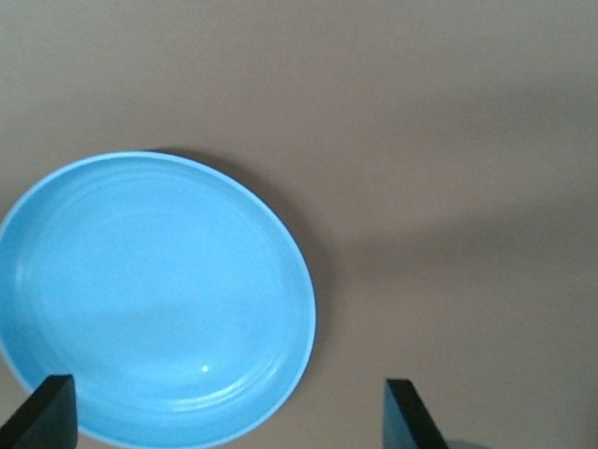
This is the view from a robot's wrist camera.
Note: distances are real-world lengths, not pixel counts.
| Distance (pixel (369, 84), pixel (163, 327)) | 20 centimetres. |
| depth at pixel (159, 281) | 33 centimetres. |
| blue plate pixel | (151, 300) |
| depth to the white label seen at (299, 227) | Not in this picture. |
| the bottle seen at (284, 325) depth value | Bottle not visible. |
